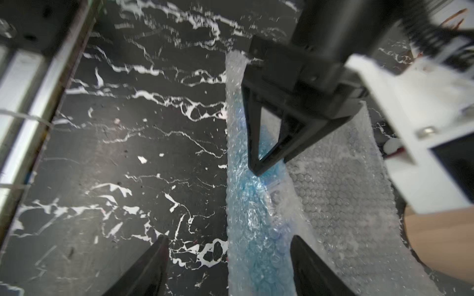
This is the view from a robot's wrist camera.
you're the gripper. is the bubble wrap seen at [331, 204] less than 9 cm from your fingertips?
No.
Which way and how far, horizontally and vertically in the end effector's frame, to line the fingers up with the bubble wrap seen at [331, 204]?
15.1 cm right, then 9.1 cm down.
